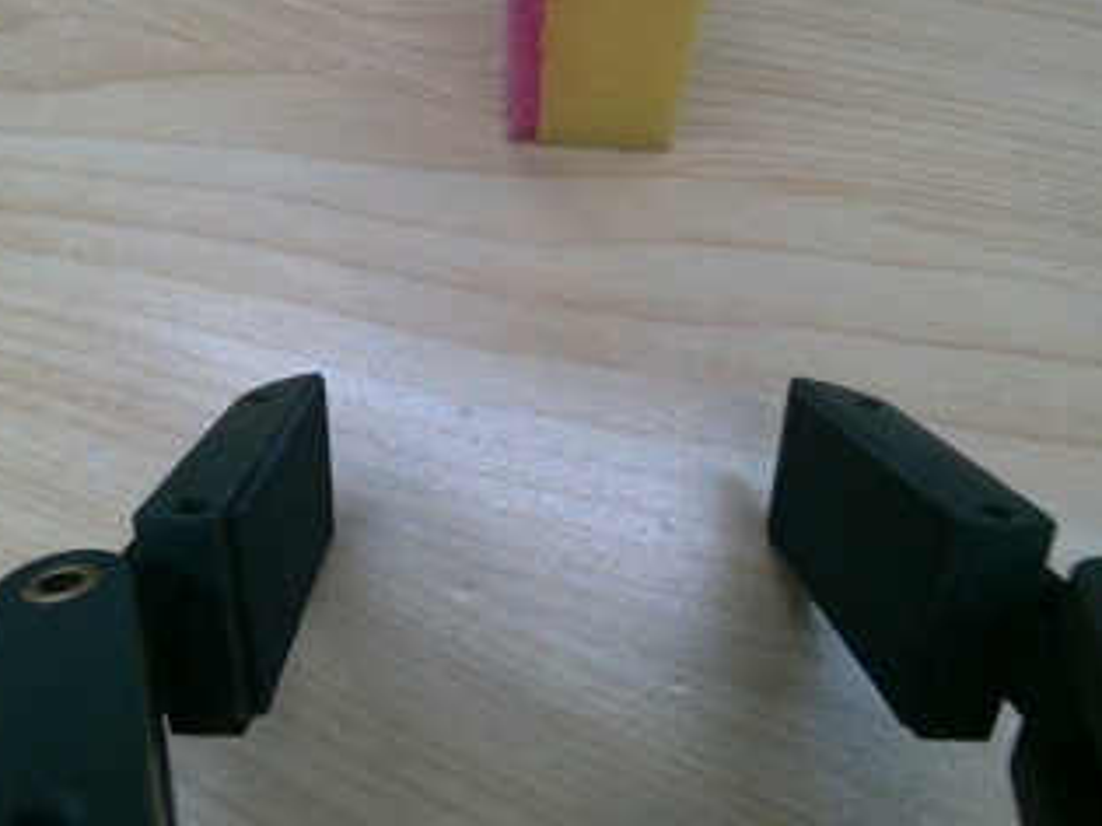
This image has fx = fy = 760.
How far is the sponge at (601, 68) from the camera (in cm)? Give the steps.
Real size ≈ 3.0 cm
Endpoints: (509, 68), (687, 68)
Size in the image = 687 - 509 = 178 px
Distance = focal length × real size / size in the image = 760 × 3.0 / 178 = 12.8 cm
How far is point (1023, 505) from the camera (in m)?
0.065
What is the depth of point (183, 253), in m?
0.131
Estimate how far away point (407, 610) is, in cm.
10.2
